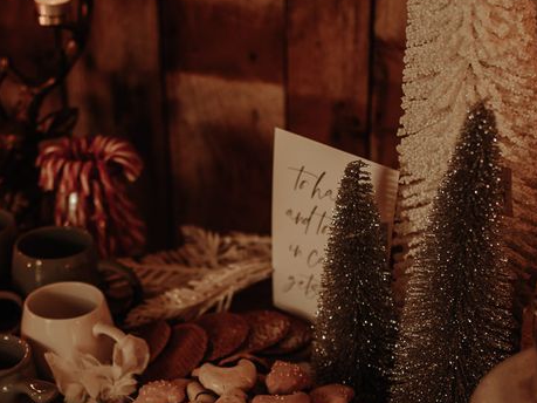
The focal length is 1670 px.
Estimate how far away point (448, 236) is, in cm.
145.6
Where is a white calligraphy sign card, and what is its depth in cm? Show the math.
Location: (310, 213)
Endpoints: (287, 309), (329, 148)
Apparent size = √((329 − 287)² + (309 − 148)²) = 166 px
Real size ≈ 17.0 cm
Distance from the camera = focal length × real size / apparent size = 1670 × 17.0 / 166 = 171.0 cm
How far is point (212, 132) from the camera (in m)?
2.035
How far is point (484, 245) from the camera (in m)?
1.456
